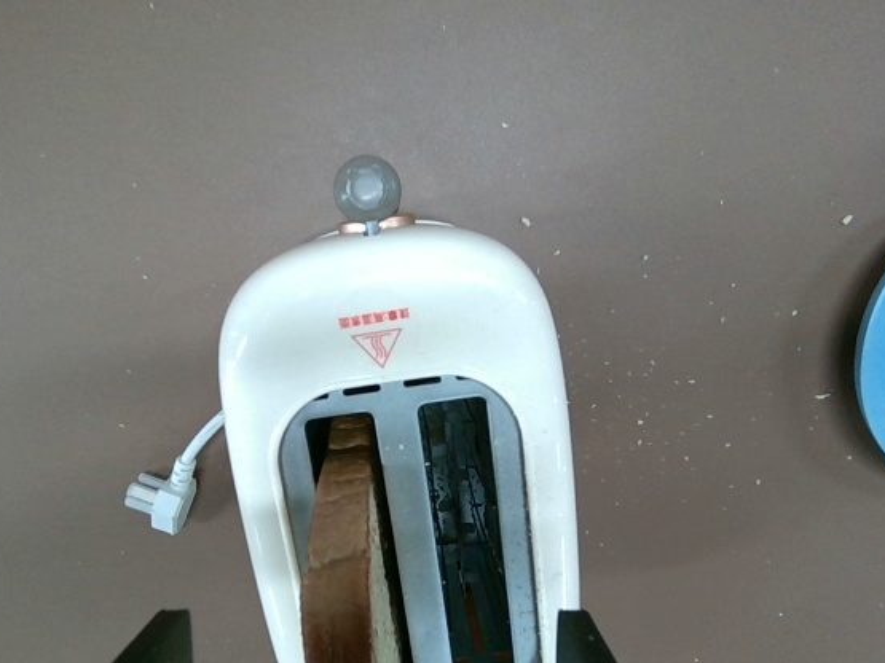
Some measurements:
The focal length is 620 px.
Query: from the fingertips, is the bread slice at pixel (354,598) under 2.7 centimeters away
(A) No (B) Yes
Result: (B)
